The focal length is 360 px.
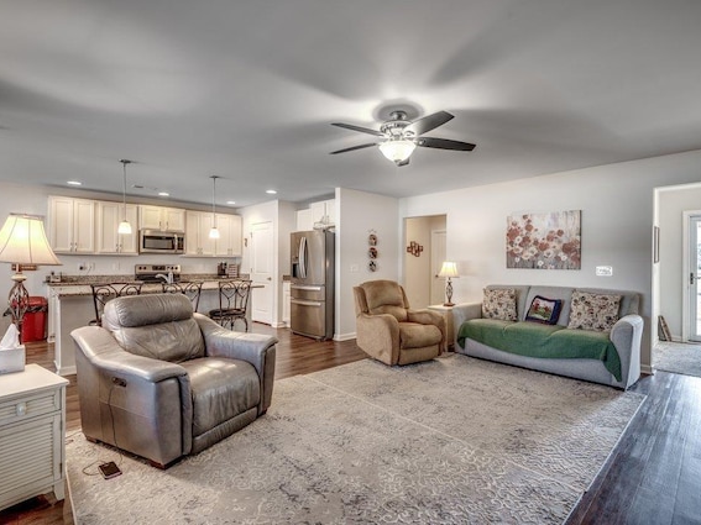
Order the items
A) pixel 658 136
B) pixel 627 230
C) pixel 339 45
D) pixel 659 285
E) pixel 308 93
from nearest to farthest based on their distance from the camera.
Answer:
1. pixel 339 45
2. pixel 308 93
3. pixel 658 136
4. pixel 627 230
5. pixel 659 285

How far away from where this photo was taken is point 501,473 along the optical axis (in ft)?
7.18

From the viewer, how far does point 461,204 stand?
19.4 feet

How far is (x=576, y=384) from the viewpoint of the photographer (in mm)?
3723

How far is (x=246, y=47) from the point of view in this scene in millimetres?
2116

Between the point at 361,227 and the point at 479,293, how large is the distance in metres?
2.23

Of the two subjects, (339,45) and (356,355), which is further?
(356,355)

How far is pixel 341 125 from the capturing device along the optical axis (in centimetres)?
262

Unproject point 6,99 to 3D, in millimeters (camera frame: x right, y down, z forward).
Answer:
(-2611, -1243, 2840)

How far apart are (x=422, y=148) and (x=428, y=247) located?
4155mm

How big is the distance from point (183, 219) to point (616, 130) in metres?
7.11

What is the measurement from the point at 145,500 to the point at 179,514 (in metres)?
0.26

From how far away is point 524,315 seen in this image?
4.84 meters

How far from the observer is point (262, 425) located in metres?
2.85

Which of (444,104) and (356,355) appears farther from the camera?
(356,355)

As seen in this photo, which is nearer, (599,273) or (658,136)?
(658,136)

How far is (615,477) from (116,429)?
10.4 ft

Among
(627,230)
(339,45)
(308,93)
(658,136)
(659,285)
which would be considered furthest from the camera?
(659,285)

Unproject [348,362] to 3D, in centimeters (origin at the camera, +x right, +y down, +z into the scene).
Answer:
(-2, 128, 462)

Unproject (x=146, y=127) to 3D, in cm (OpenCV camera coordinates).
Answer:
(-188, -125, 341)

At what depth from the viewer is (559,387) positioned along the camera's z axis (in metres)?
3.66

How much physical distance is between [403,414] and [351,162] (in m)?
2.92

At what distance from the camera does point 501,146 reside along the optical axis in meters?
3.75
